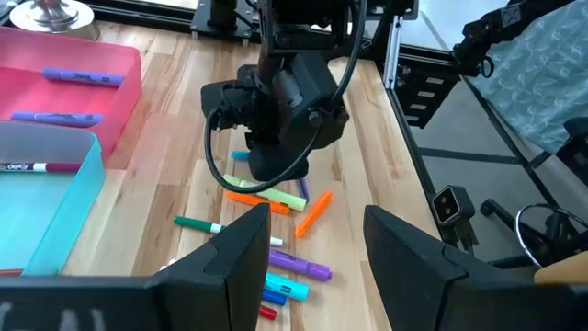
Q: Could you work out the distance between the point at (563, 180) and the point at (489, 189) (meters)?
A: Estimated: 0.623 m.
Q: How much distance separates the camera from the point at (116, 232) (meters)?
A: Estimated at 0.349 m.
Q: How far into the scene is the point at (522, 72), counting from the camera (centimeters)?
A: Approximately 205.1 cm.
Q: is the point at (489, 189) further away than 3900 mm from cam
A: Nope.
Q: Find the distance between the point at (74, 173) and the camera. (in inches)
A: The camera is 15.1 in from the point at (74, 173).
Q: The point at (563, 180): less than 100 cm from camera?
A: Nope.
